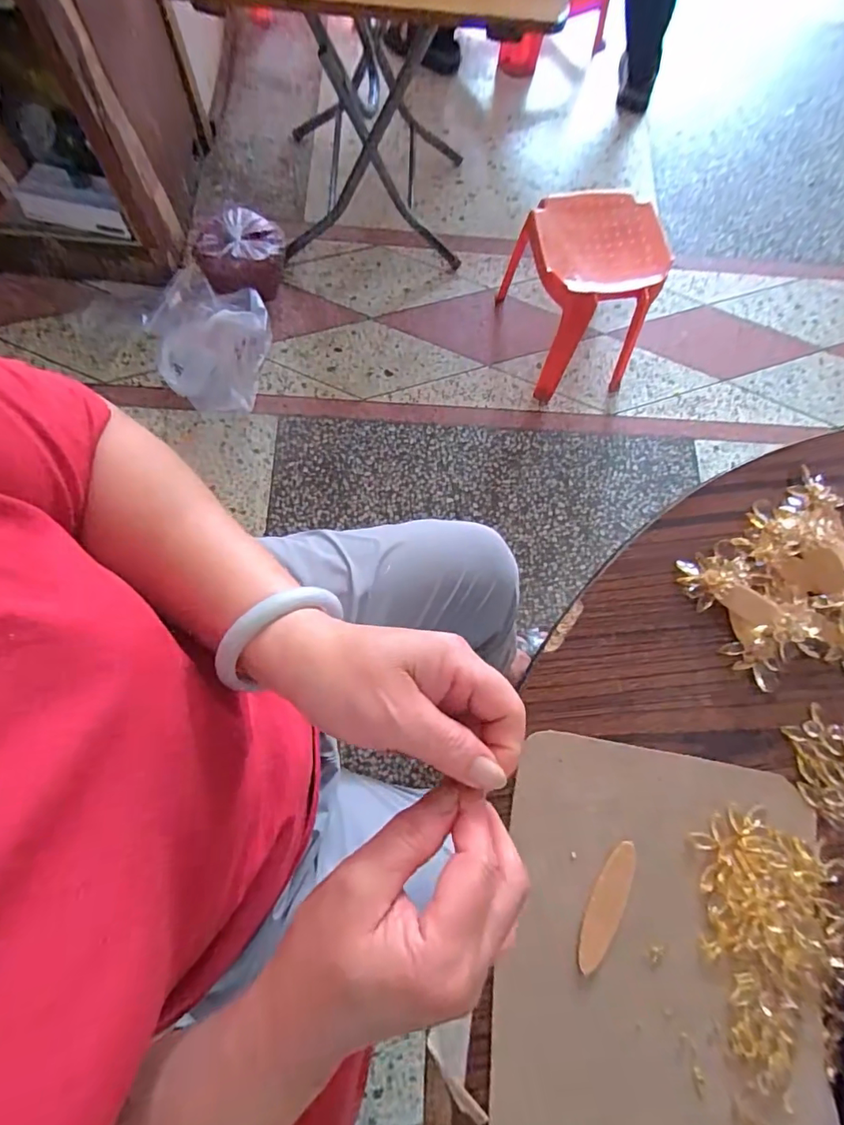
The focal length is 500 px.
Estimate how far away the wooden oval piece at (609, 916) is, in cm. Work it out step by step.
Opposite edges: (629, 840), (583, 976)
True size ≈ 8.3 cm
Size in pixels = √((629 − 583)² + (976 − 840)²) = 144 px
Depth = focal length × true size / size in pixels = 500 × 8.3 / 144 = 28.8 cm
